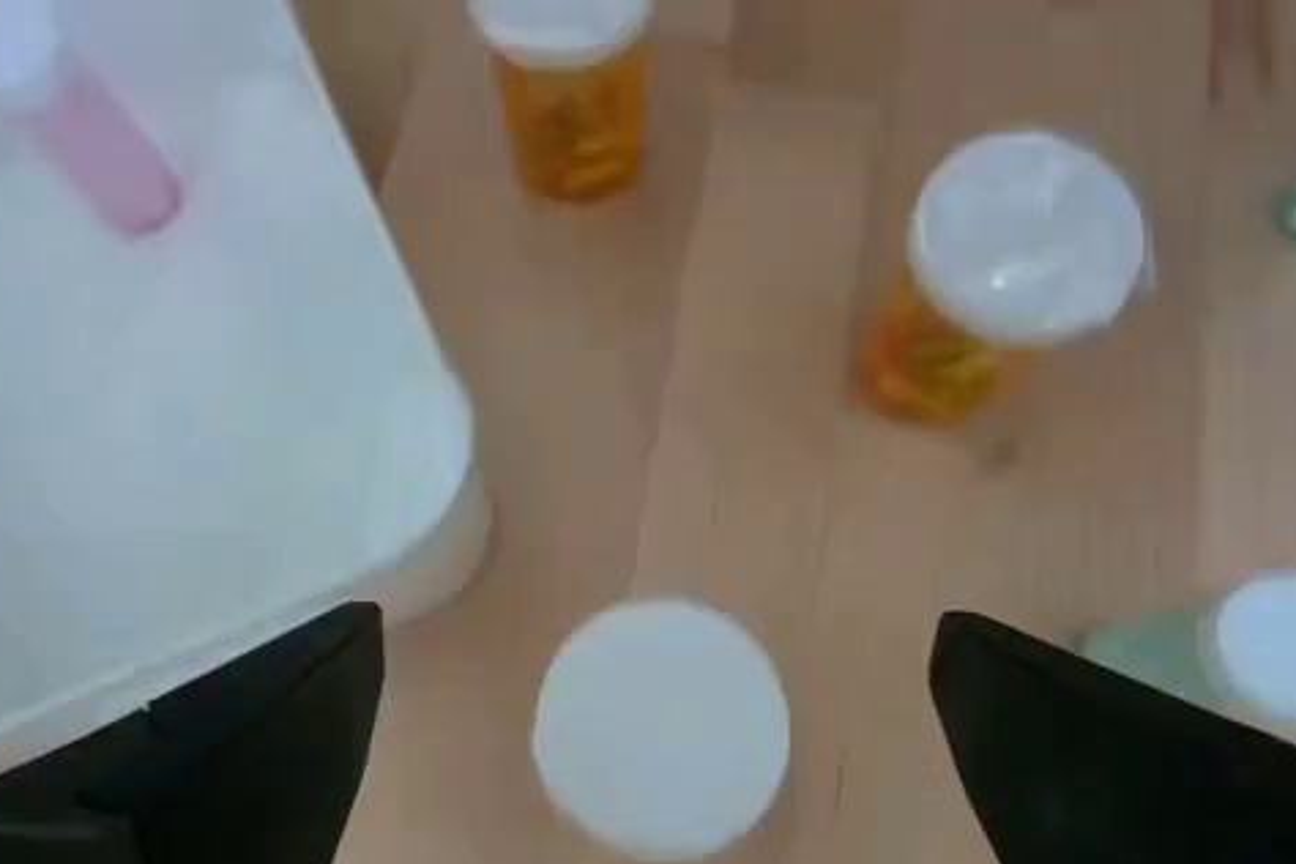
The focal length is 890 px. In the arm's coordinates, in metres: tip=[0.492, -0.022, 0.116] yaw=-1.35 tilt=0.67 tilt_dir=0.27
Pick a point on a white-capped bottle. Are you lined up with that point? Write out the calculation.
White-capped bottle: pixel (660, 731)
Where the gripper would land, going straight down: (648, 697)
Offset right in the image ≈ 0.003 m
Offset up in the image ≈ -0.007 m
Image right, in the arm's axes = (cos(yaw), sin(yaw)) = (cos(-1.35), sin(-1.35)) = (0.219, -0.976)
Image up, in the arm's axes = (-sin(yaw), cos(yaw)) = (0.976, 0.219)
Move = offset right × image right + offset up × image up = 0.003 × (0.219, -0.976) + (-0.007) × (0.976, 0.219) = (-0.006, -0.004) m
Goal = tip + move = (0.492, -0.022) + (-0.006, -0.004) = (0.486, -0.026) m
Distance to move = √((-0.006)² + (-0.004)²) = 0.007 m
Lined up (within 0.02 m)? 0.007 < 0.02, so yes
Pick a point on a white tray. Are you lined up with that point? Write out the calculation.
White tray: pixel (28, 436)
Where the gripper would land, going straight down: (648, 697)
Offset right in the image ≈ -0.166 m
Offset up in the image ≈ 0.076 m
Image right, in the arm's axes = (cos(yaw), sin(yaw)) = (cos(-1.35), sin(-1.35)) = (0.219, -0.976)
Image up, in the arm's axes = (-sin(yaw), cos(yaw)) = (0.976, 0.219)
Move = offset right × image right + offset up × image up = -0.166 × (0.219, -0.976) + 0.076 × (0.976, 0.219) = (0.038, 0.179) m
Goal = tip + move = (0.492, -0.022) + (0.038, 0.179) = (0.530, 0.157) m
Distance to move = √(0.038² + 0.179²) = 0.183 m
Lined up (within 0.02 m)? 0.183 ≥ 0.02, so no
